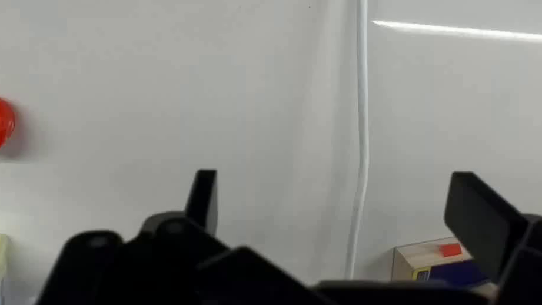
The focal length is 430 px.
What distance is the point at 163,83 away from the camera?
42.4 centimetres

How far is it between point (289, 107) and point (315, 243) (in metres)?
0.188

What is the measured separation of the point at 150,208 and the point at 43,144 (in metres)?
0.131

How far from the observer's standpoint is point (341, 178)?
0.516 meters

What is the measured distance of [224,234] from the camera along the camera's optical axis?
1.693 feet

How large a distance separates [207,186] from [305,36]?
0.322 meters

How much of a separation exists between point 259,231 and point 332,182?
4.12 inches

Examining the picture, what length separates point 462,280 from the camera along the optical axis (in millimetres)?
577

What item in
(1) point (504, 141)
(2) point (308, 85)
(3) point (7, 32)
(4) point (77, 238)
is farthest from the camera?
(1) point (504, 141)

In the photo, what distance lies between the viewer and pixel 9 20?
372 millimetres

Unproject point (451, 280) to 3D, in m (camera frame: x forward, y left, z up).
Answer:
(0.572, -0.230, -0.164)

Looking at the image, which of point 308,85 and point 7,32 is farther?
point 308,85

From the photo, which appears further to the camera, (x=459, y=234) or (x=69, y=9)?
(x=69, y=9)

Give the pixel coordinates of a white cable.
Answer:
(363, 70)

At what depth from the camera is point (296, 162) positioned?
1.619ft

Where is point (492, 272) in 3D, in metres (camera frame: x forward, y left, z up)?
(0.136, -0.067, -0.036)

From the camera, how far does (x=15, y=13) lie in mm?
370

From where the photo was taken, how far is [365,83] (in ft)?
1.503
